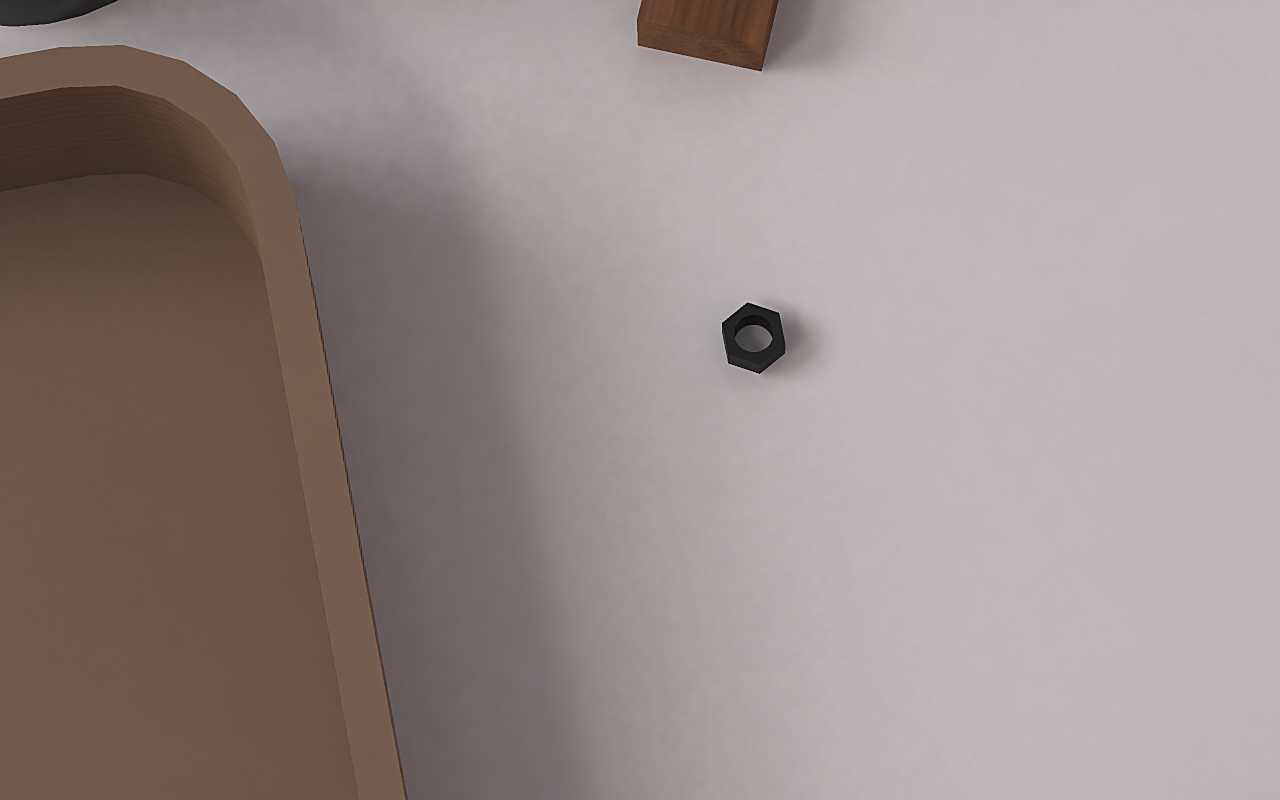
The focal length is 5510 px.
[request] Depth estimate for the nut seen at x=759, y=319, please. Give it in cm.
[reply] 91.2
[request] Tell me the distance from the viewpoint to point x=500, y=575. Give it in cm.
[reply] 90.2
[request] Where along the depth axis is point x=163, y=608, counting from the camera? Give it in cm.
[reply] 89.8
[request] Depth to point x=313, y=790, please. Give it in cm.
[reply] 88.8
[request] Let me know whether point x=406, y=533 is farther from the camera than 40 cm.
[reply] Yes
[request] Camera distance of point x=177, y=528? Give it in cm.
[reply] 90.2
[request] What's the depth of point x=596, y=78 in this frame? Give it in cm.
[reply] 92.9
